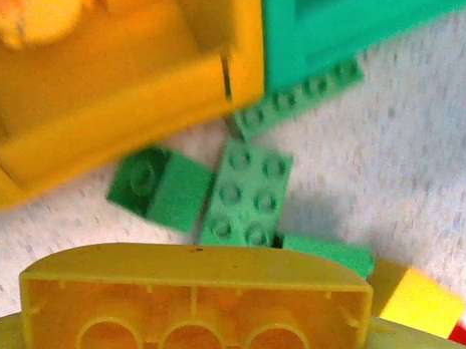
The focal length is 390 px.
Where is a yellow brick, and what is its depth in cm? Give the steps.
Position in the image: (192, 318)
Edges: (24, 331), (363, 340)
Apparent size = √((363 − 24)² + (340 − 331)²) = 339 px
Real size ≈ 6.3 cm
Distance = focal length × real size / apparent size = 390 × 6.3 / 339 = 7.2 cm
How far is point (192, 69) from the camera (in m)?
0.145
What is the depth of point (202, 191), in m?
0.175
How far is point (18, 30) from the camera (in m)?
0.150
